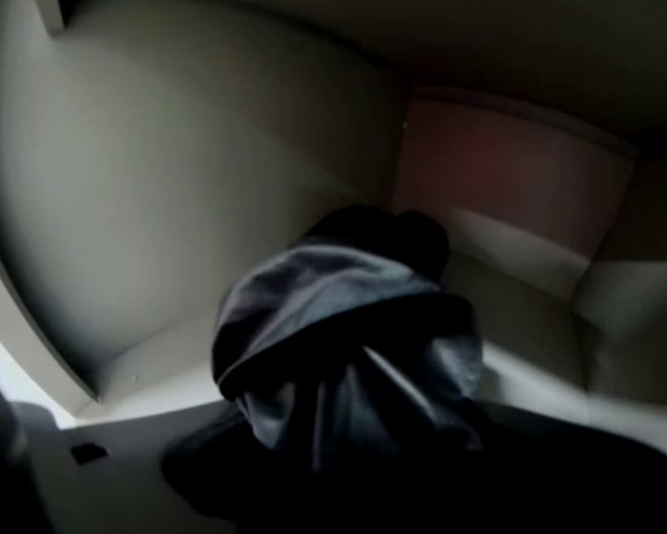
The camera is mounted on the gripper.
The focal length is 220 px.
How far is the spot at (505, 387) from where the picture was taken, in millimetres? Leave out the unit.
127
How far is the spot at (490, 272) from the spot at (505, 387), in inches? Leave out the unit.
7.2
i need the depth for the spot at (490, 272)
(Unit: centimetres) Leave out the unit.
26.5
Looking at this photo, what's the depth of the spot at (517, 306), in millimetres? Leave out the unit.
200
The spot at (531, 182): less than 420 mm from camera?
Yes.
